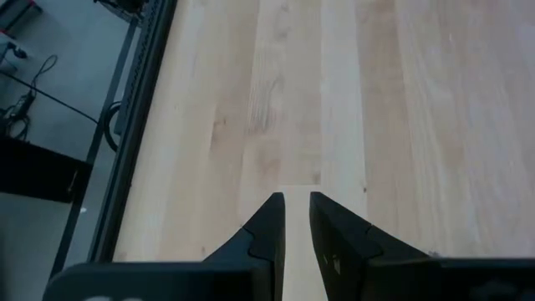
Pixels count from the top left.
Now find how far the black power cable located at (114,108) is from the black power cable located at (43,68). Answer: 122.4 cm.
